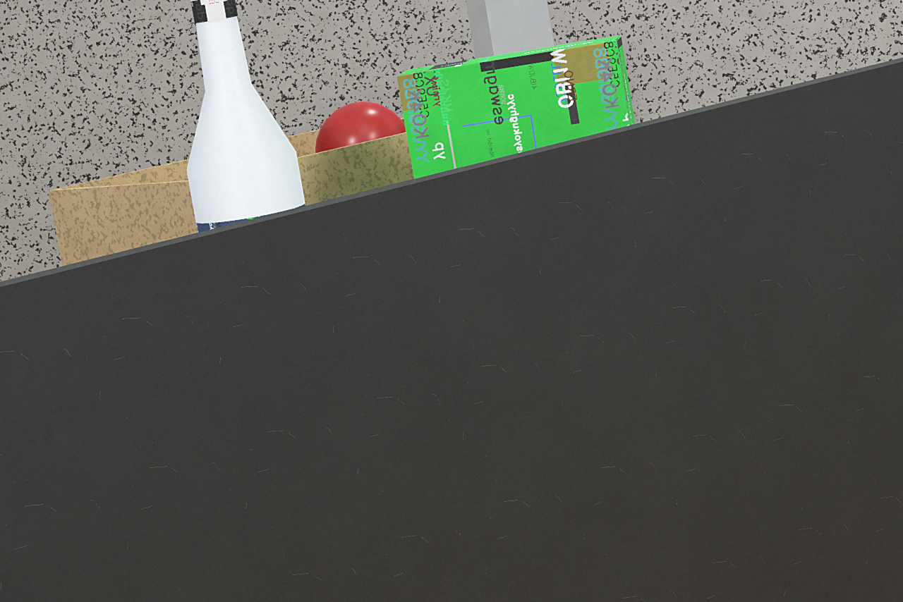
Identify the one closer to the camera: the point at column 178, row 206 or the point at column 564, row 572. The point at column 564, row 572.
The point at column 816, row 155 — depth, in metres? 1.76 m.
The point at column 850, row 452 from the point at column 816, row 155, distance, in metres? 0.17 m.
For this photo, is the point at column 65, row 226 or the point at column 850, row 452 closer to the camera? The point at column 850, row 452.
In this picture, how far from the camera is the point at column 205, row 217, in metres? 2.14 m.
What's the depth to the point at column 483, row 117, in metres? 2.23 m.
